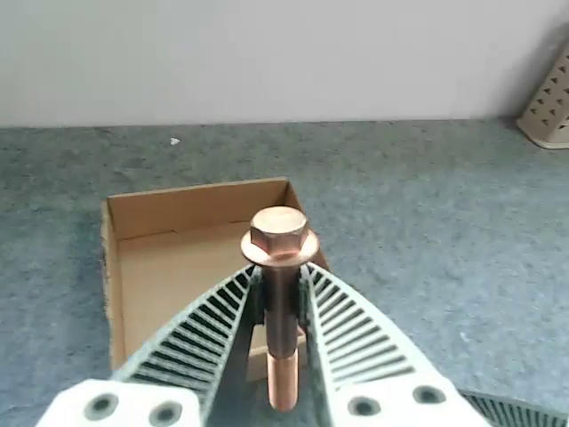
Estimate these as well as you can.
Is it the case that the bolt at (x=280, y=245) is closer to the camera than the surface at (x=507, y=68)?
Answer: Yep
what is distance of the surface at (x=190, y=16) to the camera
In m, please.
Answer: Maybe 0.385 meters.
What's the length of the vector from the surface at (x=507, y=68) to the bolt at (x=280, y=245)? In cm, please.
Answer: roughly 55.8 centimeters
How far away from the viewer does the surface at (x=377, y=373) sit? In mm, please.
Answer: Around 87 millimeters.
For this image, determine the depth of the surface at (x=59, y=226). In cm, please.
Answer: About 35.2 centimeters from the camera.
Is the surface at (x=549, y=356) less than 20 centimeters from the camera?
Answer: Nope
